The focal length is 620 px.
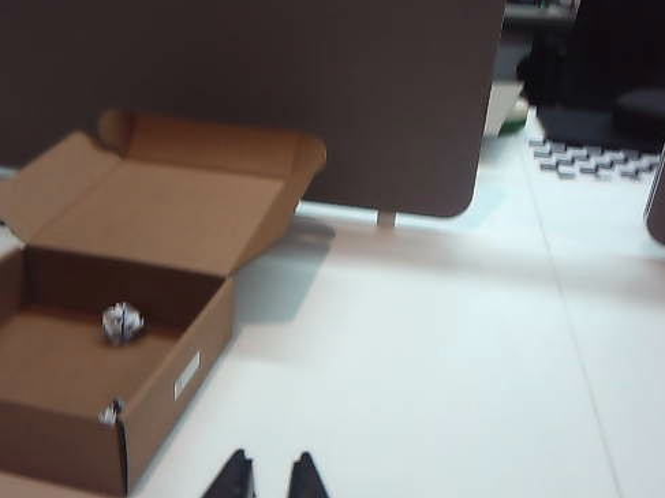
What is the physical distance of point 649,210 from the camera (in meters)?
0.72

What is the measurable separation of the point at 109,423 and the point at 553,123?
44.16 inches

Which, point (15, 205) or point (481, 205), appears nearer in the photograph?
point (15, 205)

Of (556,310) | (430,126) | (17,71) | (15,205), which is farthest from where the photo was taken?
(17,71)

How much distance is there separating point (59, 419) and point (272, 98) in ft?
1.51

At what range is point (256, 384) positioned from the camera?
50.8cm

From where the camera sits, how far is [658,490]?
1.419 feet

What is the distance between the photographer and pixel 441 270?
0.70 meters

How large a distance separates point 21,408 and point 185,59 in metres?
0.47

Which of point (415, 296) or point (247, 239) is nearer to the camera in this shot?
point (247, 239)

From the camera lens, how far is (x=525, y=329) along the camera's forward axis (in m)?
0.60

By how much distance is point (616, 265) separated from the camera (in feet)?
2.41

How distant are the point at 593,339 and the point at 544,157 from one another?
568mm

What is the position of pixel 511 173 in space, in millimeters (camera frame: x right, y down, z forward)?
(289, -121, 999)

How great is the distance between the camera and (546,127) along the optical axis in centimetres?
124.0

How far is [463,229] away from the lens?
2.616 ft

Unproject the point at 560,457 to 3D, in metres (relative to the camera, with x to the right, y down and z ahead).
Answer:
(0.165, 0.151, 0.455)

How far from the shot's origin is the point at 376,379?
0.52 metres

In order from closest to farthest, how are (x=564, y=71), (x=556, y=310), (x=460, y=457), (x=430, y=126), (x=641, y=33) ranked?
(x=460, y=457) < (x=556, y=310) < (x=430, y=126) < (x=641, y=33) < (x=564, y=71)

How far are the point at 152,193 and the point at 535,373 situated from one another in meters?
0.42

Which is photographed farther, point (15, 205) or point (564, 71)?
point (564, 71)

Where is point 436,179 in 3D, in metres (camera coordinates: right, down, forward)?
(0.124, -0.083, 0.741)

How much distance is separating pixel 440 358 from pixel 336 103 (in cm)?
32.7
